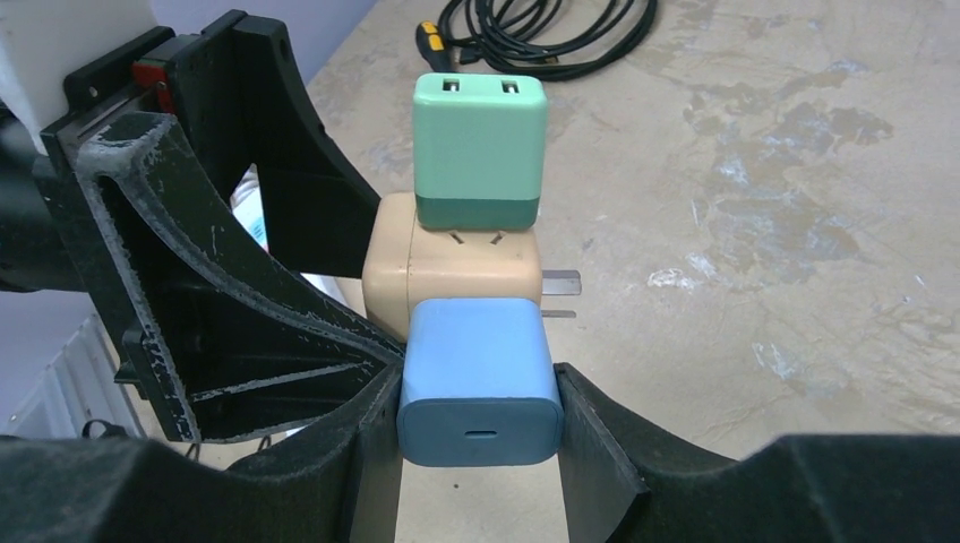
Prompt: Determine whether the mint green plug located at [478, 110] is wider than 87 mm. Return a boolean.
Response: False

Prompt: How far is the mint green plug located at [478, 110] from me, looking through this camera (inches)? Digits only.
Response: 5.6

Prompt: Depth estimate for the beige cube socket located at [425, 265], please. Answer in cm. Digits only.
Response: 15.5

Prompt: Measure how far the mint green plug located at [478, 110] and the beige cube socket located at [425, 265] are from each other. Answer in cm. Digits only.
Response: 4.9

